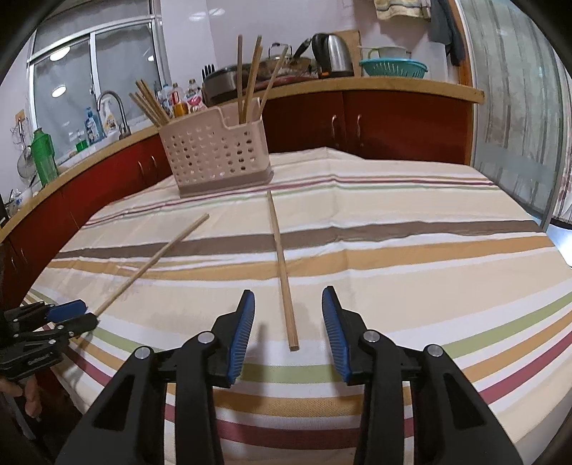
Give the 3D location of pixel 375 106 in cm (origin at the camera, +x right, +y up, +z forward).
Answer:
(25.0, 38.1, 50.0)

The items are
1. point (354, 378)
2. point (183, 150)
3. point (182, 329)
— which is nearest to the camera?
point (354, 378)

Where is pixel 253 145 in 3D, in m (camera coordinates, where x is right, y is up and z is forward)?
(-0.053, 0.150, 0.319)

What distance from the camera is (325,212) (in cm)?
25.0

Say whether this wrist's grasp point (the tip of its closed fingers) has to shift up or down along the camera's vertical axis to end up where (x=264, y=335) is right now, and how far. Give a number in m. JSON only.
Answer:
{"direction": "down", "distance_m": 0.028}

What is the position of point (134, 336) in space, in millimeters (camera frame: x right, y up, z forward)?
(-134, -84, 144)

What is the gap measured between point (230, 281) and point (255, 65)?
0.935 ft

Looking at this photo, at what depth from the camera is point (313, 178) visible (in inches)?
13.15

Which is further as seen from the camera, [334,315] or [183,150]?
[183,150]

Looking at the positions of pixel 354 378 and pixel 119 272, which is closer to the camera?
pixel 354 378

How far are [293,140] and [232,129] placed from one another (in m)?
0.489

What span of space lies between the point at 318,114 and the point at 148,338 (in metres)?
0.715

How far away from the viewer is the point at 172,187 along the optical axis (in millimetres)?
458

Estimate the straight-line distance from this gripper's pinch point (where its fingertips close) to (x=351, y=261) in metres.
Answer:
0.076

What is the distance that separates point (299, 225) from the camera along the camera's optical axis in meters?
0.236

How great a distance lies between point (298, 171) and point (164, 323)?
0.319 meters

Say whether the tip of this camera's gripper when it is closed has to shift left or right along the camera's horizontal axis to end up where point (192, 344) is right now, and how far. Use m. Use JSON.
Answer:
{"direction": "left", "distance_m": 0.038}

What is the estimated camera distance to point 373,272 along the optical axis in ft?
0.546

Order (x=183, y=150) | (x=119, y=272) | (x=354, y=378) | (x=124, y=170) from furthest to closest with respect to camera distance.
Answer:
(x=124, y=170)
(x=183, y=150)
(x=119, y=272)
(x=354, y=378)

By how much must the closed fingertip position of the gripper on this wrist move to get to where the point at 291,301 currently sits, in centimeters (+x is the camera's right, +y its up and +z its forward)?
(0.2, -0.8, 3.0)

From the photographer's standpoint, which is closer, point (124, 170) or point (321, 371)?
point (321, 371)

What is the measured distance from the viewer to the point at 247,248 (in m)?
0.221

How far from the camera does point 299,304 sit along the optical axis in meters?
0.155

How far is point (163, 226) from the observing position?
29.9 centimetres

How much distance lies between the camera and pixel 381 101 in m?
0.481

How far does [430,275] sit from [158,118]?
43.1cm

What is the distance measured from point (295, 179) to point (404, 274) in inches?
9.48
